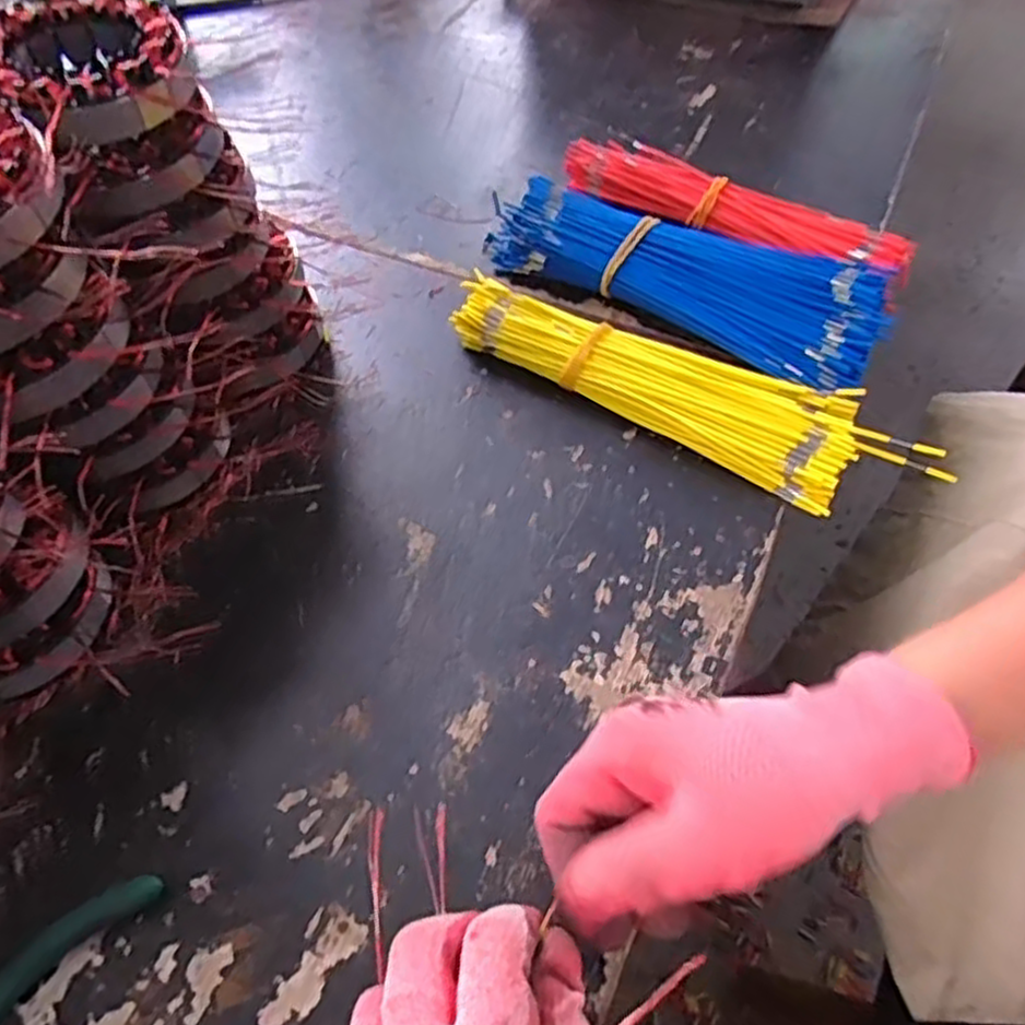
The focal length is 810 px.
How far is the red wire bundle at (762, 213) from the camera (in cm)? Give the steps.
Edge pixels: (565, 153), (909, 266)
True size: about 25.0 cm
Size in pixels = sqrt((909 - 565)^2 + (266 - 153)^2) = 362 px
Distance from the camera = focal length * true size / size in pixels = 810 * 25.0 / 362 = 55.9 cm
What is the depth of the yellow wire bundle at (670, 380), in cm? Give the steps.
Edge pixels: (465, 280), (955, 479)
True size: about 30.2 cm
Size in pixels = sqrt((955 - 465)^2 + (479 - 280)^2) = 529 px
Distance from the camera = focal length * true size / size in pixels = 810 * 30.2 / 529 = 46.2 cm
